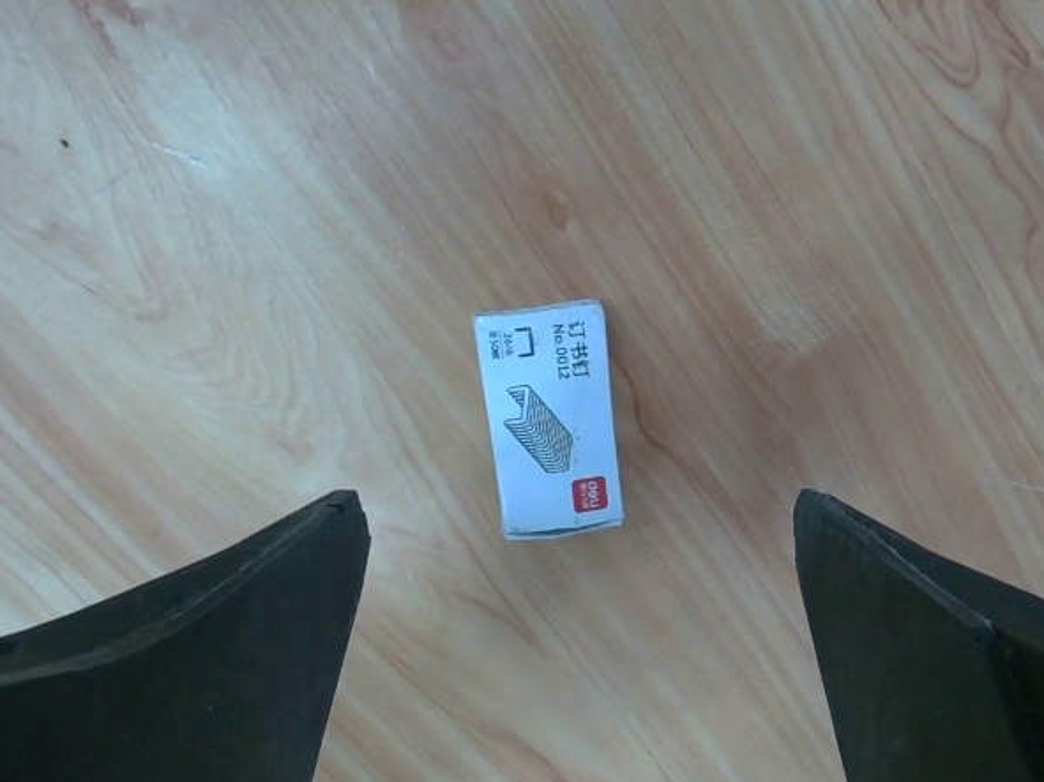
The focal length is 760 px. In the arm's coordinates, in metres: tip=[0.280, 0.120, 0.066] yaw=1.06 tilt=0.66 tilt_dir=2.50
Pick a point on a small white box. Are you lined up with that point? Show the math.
Small white box: pixel (543, 345)
Spot straight below the gripper: (544, 462)
Gap right in the picture ≈ 0.000 m
Gap up in the picture ≈ 0.028 m
Picture right, in the arm's axes = (cos(yaw), sin(yaw)) = (cos(1.06), sin(1.06)) = (0.489, 0.872)
Picture up, in the arm's axes = (-sin(yaw), cos(yaw)) = (-0.872, 0.489)
Move = gap right × picture right + gap up × picture up = 0.000 × (0.489, 0.872) + 0.028 × (-0.872, 0.489) = (-0.024, 0.014) m
Goal = tip + move = (0.280, 0.120) + (-0.024, 0.014) = (0.256, 0.134) m
Length of the move = √((-0.024)² + 0.014²) = 0.028 m
Lined up (within 0.02 m)? 0.028 ≥ 0.02, so no
